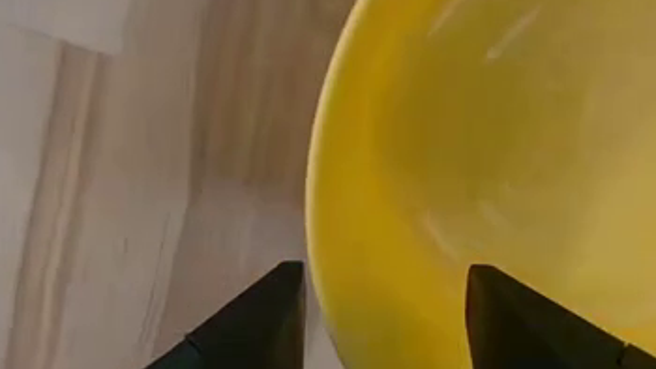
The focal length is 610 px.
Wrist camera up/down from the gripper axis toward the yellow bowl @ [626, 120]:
Up
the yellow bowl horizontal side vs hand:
Right
